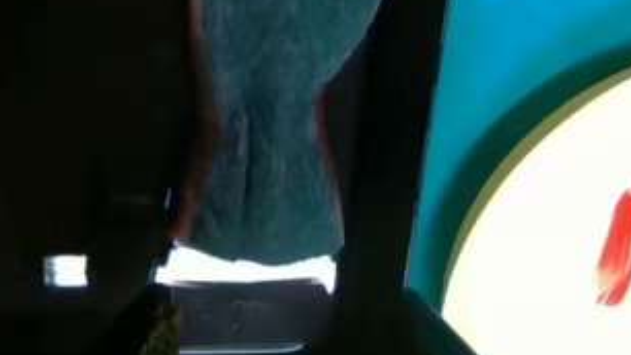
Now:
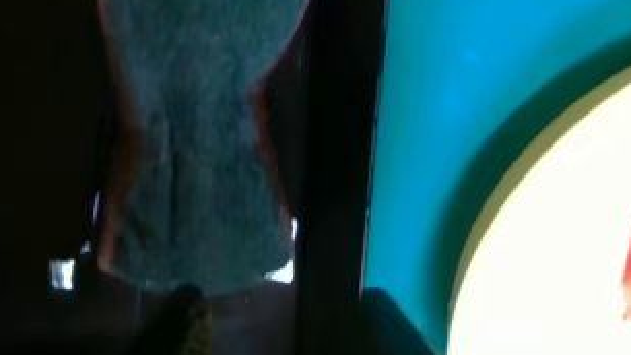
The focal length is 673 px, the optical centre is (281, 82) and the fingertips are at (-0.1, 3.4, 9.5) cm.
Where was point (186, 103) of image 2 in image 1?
[267, 102]
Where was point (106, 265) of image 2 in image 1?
[184, 240]
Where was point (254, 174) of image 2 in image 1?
[315, 165]
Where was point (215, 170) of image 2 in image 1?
[286, 160]
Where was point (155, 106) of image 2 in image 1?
[236, 103]
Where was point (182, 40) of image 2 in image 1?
[267, 48]
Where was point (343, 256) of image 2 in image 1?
[387, 240]
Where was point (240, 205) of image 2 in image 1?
[303, 191]
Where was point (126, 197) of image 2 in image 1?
[205, 181]
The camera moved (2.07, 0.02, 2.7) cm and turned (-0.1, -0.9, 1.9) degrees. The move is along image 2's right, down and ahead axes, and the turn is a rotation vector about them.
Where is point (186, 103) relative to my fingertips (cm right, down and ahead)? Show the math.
In image 1: (267, 102)
Lens distortion: small
With the camera's turn undone = (267, 102) rotated by (0.1, 0.9, -1.9) degrees = (278, 101)
Parallax in x = 278 - 186 = 92 px
Pixels from centre = 278 - 281 = -3 px
Depth = (focal length × move right - pixels from centre × move ahead) / parallax = (673 × 2.07 - (-3) × 2.7) / 92 = (1393.11 - (-8.1)) / 92 = 1401.21 / 92 = 15.2 cm
Right of the camera = (x - centre x) × depth / focal length = (186 - 281) × 15.2 / 673 = -2.1 cm
Down from the camera = (y - centre y) × depth / focal length = (103 - 82) × 15.2 / 673 = 0.5 cm
Offset = (right, down, depth) - fingertips = (-2.1, 0.5, 15.2) - (-0.1, 3.4, 9.5) = (-2.0, -2.9, 5.7) cm
Between the fingers? no
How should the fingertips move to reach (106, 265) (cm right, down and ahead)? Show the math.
In image 1: (184, 240)
Lens distortion: small
With the camera's turn undone = (184, 240) rotated by (0.1, 0.9, -1.9) degrees = (200, 241)
Parallax in x = 200 - 106 = 94 px
Pixels from centre = 200 - 281 = -81 px
Depth = (focal length × move right - pixels from centre × move ahead) / parallax = (673 × 2.07 - (-81) × 2.7) / 94 = (1393.11 - (-218.7)) / 94 = 1611.81 / 94 = 17.1 cm
Right of the camera = (x - centre x) × depth / focal length = (106 - 281) × 17.1 / 673 = -4.4 cm
Down from the camera = (y - centre y) × depth / focal length = (265 - 82) × 17.1 / 673 = 4.6 cm
Offset = (right, down, depth) - fingertips = (-4.4, 4.6, 17.1) - (-0.1, 3.4, 9.5) = (-4.3, 1.2, 7.6) cm
Between the fingers? no
